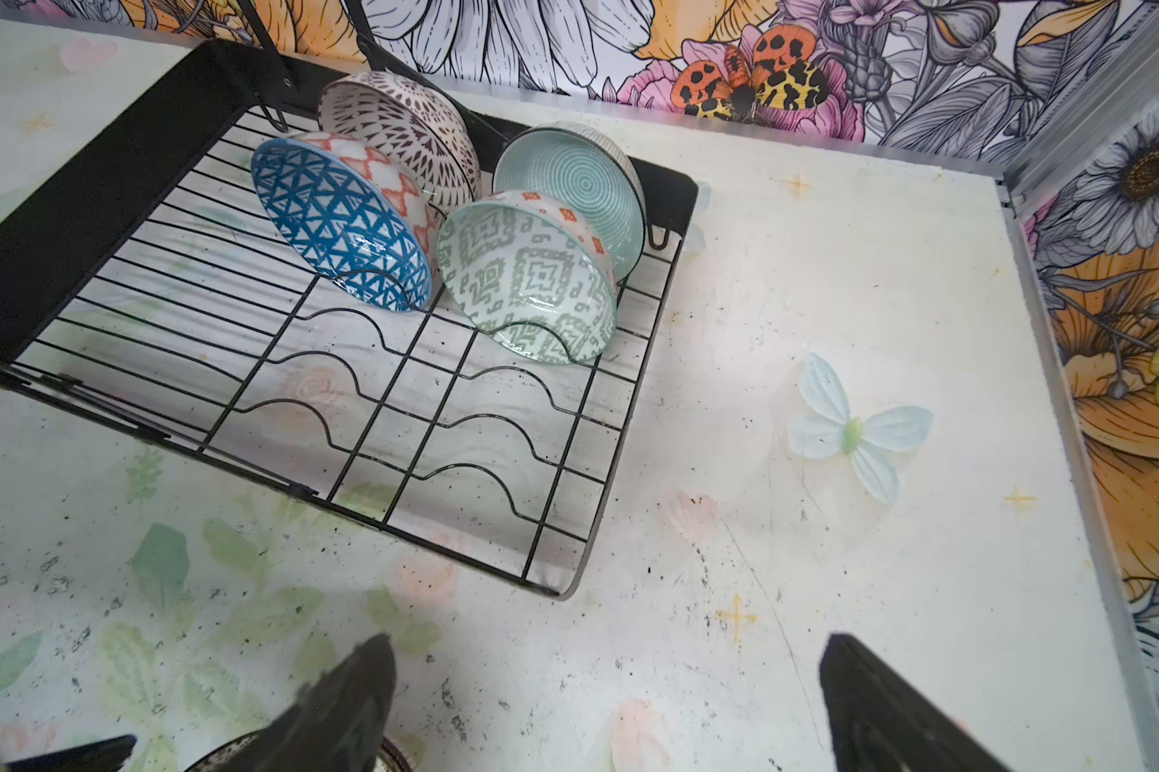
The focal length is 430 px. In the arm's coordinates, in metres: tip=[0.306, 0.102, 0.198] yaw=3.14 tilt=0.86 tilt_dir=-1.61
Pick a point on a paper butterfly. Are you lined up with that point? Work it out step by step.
Paper butterfly: pixel (896, 430)
Going straight down, the gripper lands at: (594, 624)
Error right in the picture ≈ 0.230 m
Error up in the picture ≈ 0.122 m
Picture right, in the arm's axes = (cos(yaw), sin(yaw)) = (cos(3.14), sin(3.14)) = (-1.000, 0.002)
Picture up, in the arm's axes = (-sin(yaw), cos(yaw)) = (-0.002, -1.000)
Move = error right × picture right + error up × picture up = 0.230 × (-1.000, 0.002) + 0.122 × (-0.002, -1.000) = (-0.230, -0.122) m
New position = tip + move = (0.306, 0.102) + (-0.230, -0.122) = (0.076, -0.020) m
Distance to move = √((-0.230)² + (-0.122)²) = 0.260 m
Lined up (within 0.02 m)? 0.260 ≥ 0.02, so no
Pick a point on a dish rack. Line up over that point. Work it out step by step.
Dish rack: pixel (175, 330)
Going straight down, the gripper lands at: (594, 624)
Error right in the picture ≈ -0.311 m
Error up in the picture ≈ 0.190 m
Picture right, in the arm's axes = (cos(yaw), sin(yaw)) = (cos(3.14), sin(3.14)) = (-1.000, 0.002)
Picture up, in the arm's axes = (-sin(yaw), cos(yaw)) = (-0.002, -1.000)
Move = error right × picture right + error up × picture up = -0.311 × (-1.000, 0.002) + 0.190 × (-0.002, -1.000) = (0.311, -0.191) m
New position = tip + move = (0.306, 0.102) + (0.311, -0.191) = (0.617, -0.089) m
Distance to move = √(0.311² + (-0.191)²) = 0.365 m
Lined up before the move (within 0.02 m)? 0.365 ≥ 0.02, so no
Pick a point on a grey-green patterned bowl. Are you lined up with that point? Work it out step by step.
Grey-green patterned bowl: pixel (525, 260)
Going straight down, the gripper lands at: (594, 624)
Error right in the picture ≈ -0.051 m
Error up in the picture ≈ 0.225 m
Picture right, in the arm's axes = (cos(yaw), sin(yaw)) = (cos(3.14), sin(3.14)) = (-1.000, 0.002)
Picture up, in the arm's axes = (-sin(yaw), cos(yaw)) = (-0.002, -1.000)
Move = error right × picture right + error up × picture up = -0.051 × (-1.000, 0.002) + 0.225 × (-0.002, -1.000) = (0.051, -0.225) m
New position = tip + move = (0.306, 0.102) + (0.051, -0.225) = (0.357, -0.123) m
Distance to move = √(0.051² + (-0.225)²) = 0.231 m
Lined up (within 0.02 m)? 0.231 ≥ 0.02, so no
